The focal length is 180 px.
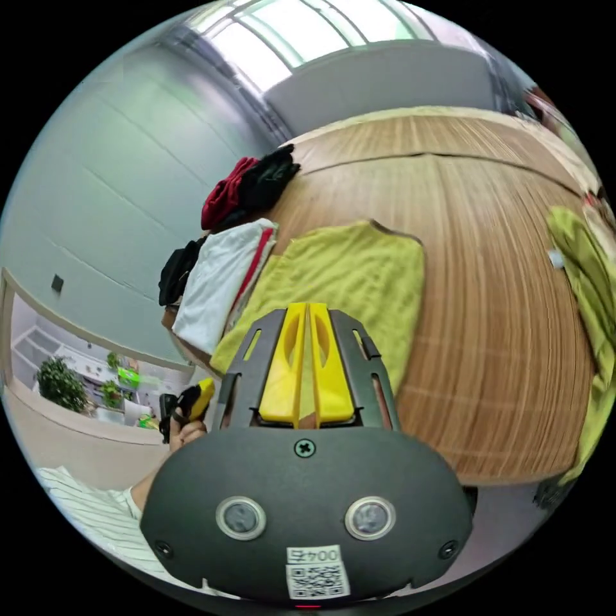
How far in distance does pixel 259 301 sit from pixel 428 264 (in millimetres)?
352

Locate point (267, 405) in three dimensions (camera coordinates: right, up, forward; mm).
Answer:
(-16, -35, 63)

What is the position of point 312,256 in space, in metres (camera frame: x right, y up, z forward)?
(0.005, 0.125, 0.380)

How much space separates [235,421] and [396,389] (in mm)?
234

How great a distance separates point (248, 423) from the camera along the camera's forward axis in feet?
0.18

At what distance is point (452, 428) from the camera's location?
16.9 cm

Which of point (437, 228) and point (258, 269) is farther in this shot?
point (258, 269)

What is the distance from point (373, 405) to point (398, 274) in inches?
10.75

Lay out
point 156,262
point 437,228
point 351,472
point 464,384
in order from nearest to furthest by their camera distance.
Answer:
point 351,472
point 464,384
point 437,228
point 156,262

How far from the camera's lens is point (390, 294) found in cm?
27.9

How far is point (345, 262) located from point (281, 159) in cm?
71.6

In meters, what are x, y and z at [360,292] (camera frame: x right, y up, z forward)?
(0.087, 0.038, 0.300)

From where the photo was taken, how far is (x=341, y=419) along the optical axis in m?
0.06

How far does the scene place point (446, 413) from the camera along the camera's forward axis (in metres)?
0.18

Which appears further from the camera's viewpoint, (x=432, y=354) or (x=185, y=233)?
(x=185, y=233)

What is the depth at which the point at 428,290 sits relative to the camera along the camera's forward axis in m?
0.26

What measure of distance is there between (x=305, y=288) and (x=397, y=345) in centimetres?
20.1

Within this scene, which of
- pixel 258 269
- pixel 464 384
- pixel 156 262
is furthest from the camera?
pixel 156 262

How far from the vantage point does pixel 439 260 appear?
0.872ft

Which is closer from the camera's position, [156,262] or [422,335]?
[422,335]

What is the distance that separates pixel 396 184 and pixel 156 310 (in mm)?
1953

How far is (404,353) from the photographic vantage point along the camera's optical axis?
0.770 feet

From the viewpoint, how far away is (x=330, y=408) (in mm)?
62
